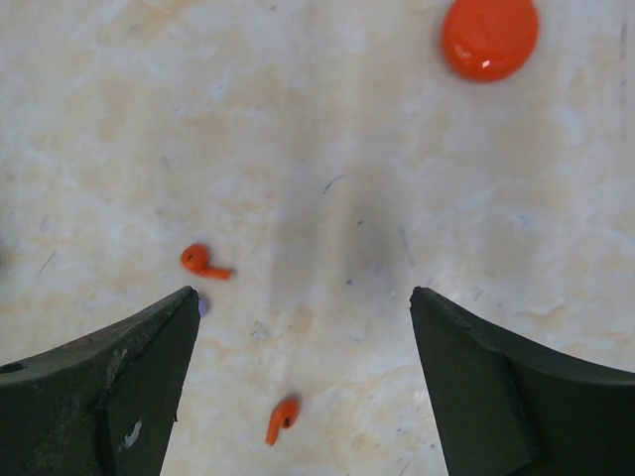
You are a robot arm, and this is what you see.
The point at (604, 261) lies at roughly 213 millimetres from the camera.
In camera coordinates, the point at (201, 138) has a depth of 232 millimetres.
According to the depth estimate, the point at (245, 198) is 231 millimetres from the camera.
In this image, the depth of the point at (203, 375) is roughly 239 millimetres.
